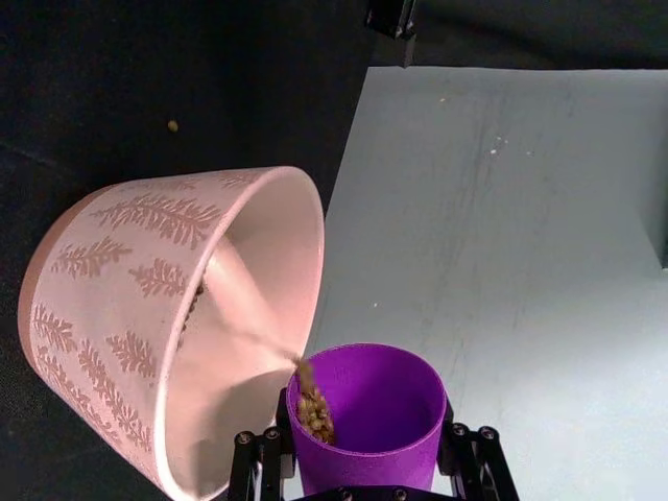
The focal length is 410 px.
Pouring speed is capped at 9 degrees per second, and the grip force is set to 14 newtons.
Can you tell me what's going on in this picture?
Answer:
A gripper holds a purple cup and tips small tan grains or beans out of it into a pink pot with a leafy pattern.
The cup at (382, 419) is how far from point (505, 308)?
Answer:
Approx. 23.0 inches
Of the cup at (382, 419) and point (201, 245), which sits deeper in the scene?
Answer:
The cup at (382, 419)
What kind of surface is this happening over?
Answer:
A grey board and black fabric
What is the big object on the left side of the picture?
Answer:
It is a pink pot decorated with a leaf pattern, lying sideways in the view.
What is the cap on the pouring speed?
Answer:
The pouring speed is capped at 9 degrees per second.
